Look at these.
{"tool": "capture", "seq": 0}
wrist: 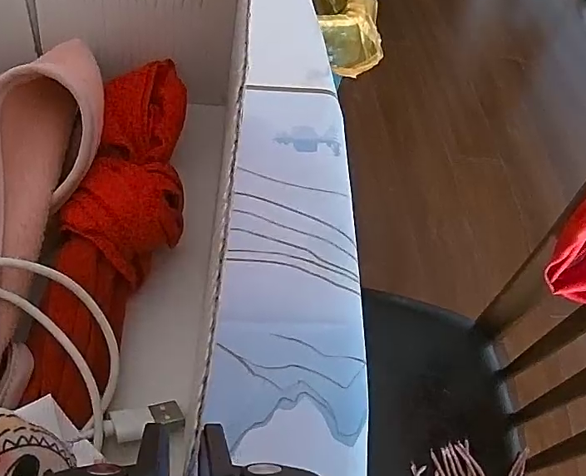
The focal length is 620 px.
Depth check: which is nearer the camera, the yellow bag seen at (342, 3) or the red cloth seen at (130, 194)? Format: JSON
{"result": "red cloth"}

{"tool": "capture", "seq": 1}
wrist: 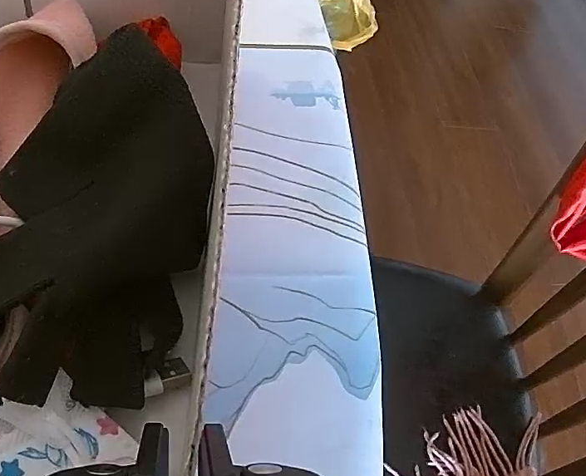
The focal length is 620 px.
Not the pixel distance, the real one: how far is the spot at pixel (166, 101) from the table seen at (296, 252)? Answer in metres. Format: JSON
{"result_m": 0.092}

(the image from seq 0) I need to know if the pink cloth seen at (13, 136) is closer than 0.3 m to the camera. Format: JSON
{"result": true}

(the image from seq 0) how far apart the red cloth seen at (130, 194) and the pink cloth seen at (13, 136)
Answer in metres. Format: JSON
{"result_m": 0.054}

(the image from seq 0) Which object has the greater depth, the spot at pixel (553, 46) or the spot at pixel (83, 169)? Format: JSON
{"result": "spot at pixel (553, 46)"}

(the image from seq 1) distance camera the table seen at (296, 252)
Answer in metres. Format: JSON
{"result_m": 0.260}

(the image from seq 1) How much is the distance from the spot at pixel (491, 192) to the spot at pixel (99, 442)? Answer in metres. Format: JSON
{"result_m": 1.178}

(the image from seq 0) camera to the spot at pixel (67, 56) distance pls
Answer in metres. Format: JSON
{"result_m": 0.238}

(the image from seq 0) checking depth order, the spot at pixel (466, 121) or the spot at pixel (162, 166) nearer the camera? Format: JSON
{"result": "spot at pixel (162, 166)"}

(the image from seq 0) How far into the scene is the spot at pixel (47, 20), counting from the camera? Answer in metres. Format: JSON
{"result_m": 0.271}

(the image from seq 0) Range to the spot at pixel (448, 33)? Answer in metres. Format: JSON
{"result_m": 1.636}

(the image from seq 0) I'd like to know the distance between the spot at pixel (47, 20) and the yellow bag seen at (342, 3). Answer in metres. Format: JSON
{"result_m": 1.033}

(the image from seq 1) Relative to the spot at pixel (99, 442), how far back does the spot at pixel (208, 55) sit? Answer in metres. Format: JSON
{"result_m": 0.104}

